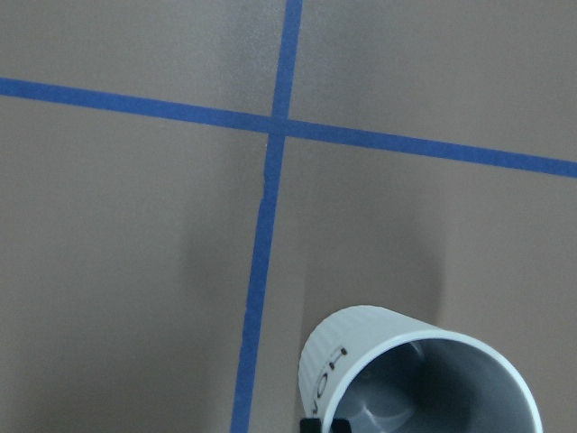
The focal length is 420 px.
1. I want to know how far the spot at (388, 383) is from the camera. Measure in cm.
Somewhere near 23.6cm.
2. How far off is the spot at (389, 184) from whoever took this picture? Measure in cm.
Estimated at 25.0cm.
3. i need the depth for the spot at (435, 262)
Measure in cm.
24.9cm from the camera.
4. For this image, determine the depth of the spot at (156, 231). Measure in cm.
The depth is 23.7cm.
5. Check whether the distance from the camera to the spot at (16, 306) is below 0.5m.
yes
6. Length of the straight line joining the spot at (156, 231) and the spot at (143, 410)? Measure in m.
0.099m
